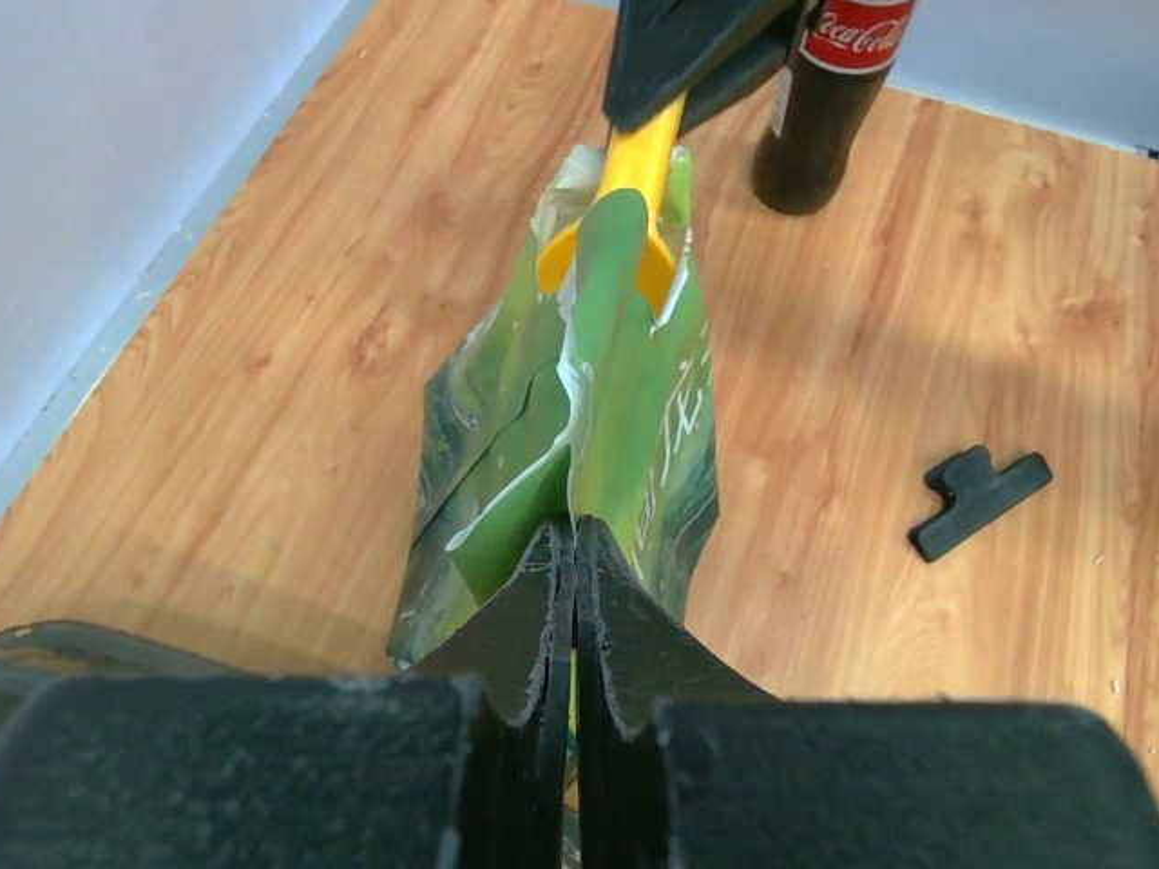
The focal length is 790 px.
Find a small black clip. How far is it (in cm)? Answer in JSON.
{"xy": [982, 493], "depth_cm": 46.0}
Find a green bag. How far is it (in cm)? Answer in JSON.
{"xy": [571, 390], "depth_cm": 15.7}
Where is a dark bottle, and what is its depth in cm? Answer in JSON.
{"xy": [832, 76], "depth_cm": 44.9}
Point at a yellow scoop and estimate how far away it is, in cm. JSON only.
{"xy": [634, 171], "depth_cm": 26.0}
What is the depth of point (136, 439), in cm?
48.3
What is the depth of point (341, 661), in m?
0.429
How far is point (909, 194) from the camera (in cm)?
56.7
